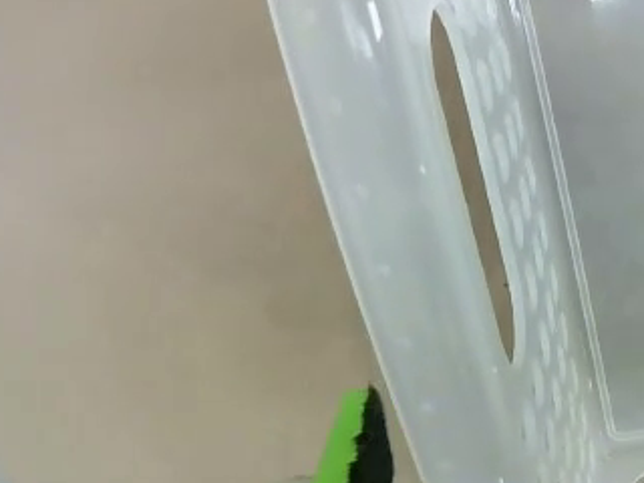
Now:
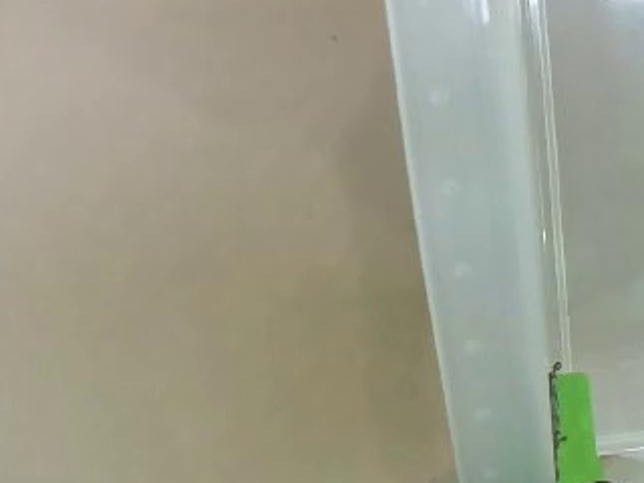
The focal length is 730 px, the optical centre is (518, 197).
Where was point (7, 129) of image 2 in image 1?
out of view
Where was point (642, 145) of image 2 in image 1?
out of view
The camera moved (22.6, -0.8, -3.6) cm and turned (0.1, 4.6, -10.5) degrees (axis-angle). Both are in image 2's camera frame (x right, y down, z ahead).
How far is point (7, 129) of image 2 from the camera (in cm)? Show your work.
Same point in image 1: out of view, so can't triangulate
Estimated depth: about 18.2 cm
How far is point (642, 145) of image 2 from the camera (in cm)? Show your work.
Same point in image 1: out of view, so can't triangulate
Estimated depth: about 17.3 cm
